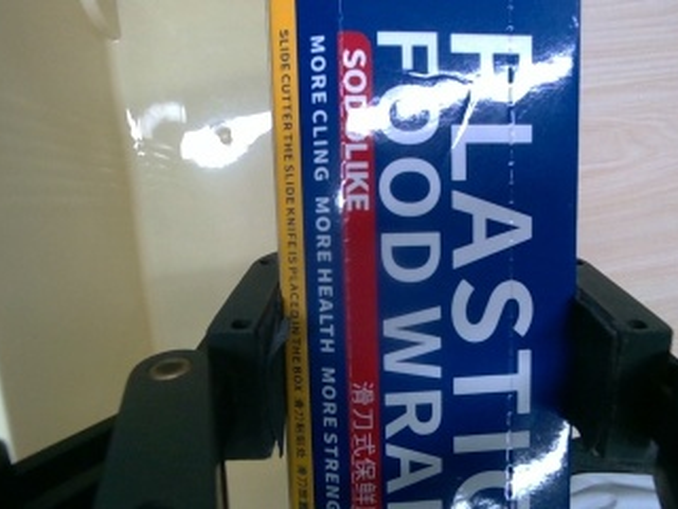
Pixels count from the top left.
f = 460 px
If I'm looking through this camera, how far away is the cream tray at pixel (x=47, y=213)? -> Approximately 239 mm
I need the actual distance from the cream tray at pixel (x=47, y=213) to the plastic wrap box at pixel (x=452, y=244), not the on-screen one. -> Approximately 230 mm
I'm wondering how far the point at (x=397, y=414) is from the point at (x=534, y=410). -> Approximately 26 mm
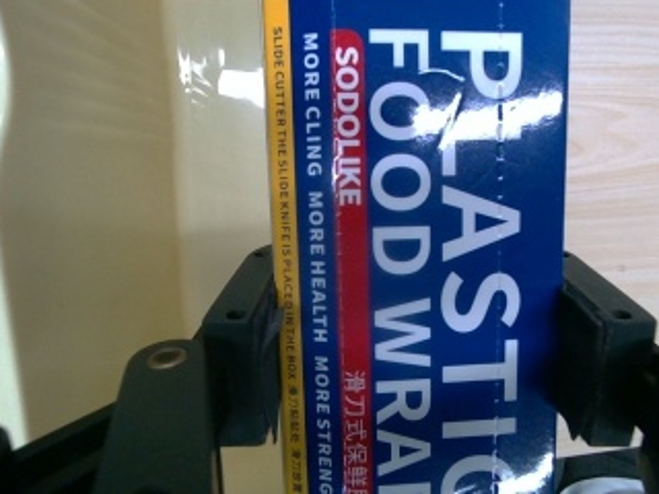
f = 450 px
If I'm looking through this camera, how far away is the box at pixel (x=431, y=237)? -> Approximately 80 mm
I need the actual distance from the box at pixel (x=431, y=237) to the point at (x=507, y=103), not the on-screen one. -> Approximately 28 mm
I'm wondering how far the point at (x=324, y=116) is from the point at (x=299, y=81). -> Approximately 7 mm
